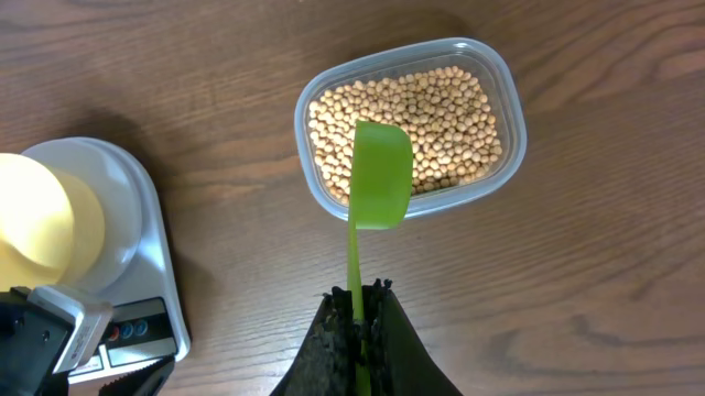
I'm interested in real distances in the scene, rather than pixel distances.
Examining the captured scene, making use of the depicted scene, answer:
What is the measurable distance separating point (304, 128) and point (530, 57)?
0.722 feet

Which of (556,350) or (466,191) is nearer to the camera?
(466,191)

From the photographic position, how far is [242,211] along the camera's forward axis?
337 mm

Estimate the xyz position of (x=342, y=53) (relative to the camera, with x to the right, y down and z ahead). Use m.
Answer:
(-0.007, -0.135, 0.337)

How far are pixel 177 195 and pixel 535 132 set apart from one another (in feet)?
1.107

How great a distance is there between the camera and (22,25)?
364 millimetres

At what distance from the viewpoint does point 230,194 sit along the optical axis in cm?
33.8

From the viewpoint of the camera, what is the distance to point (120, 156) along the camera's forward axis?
321mm

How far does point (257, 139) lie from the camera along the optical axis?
33.9 cm

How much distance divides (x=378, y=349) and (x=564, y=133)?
1.058 feet

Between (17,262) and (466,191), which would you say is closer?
(466,191)

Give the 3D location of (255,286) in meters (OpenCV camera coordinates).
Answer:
(-0.088, 0.084, 0.332)

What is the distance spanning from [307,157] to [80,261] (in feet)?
0.633

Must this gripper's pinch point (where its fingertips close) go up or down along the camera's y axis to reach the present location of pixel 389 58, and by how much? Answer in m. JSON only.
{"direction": "up", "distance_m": 0.136}

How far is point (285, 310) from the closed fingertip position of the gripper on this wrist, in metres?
0.251

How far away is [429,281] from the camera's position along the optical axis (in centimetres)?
32.0

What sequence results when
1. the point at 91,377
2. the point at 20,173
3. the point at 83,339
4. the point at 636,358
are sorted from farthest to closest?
the point at 91,377 > the point at 636,358 > the point at 20,173 > the point at 83,339

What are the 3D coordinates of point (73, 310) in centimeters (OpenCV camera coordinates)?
(-16.4, 6.8, 21.1)

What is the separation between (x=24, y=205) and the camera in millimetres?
301

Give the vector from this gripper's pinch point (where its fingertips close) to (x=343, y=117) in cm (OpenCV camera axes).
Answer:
(-0.4, -9.5, 17.7)

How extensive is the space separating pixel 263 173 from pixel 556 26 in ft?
0.986

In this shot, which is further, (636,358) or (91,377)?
(91,377)

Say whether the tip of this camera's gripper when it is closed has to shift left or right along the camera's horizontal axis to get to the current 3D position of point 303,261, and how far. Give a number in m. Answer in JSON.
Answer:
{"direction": "left", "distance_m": 0.042}

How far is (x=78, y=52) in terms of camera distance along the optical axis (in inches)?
14.08

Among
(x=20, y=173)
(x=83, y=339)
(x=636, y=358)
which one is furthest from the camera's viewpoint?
(x=636, y=358)

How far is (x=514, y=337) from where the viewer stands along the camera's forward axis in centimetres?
31.2

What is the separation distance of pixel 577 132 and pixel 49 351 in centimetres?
41.9
